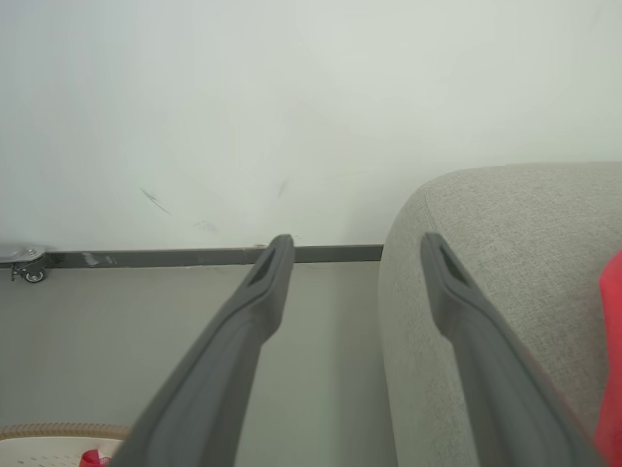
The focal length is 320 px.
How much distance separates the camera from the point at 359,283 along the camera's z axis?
709 mm

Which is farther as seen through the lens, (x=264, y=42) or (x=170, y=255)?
(x=170, y=255)

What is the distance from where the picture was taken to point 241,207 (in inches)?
27.46

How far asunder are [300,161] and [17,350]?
0.64 meters

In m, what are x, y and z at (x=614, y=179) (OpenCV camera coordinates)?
(0.299, -0.055, 0.291)

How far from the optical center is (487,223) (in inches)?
10.29

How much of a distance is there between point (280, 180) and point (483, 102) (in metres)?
0.39

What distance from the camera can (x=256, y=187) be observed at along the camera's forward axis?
667mm

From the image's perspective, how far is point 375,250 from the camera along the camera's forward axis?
2.407ft

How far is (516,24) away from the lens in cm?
46.7

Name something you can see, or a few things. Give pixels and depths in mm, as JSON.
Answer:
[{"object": "pale wall", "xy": [313, 97], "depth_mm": 560}]

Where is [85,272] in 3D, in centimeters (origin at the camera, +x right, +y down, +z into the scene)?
(-53.0, 9.4, 79.4)

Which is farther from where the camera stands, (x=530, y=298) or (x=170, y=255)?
(x=170, y=255)

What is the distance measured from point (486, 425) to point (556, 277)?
19.0 centimetres

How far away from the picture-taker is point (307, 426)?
471 millimetres

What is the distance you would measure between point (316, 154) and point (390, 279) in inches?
13.13

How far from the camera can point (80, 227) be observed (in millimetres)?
753

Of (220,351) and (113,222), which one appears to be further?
(113,222)
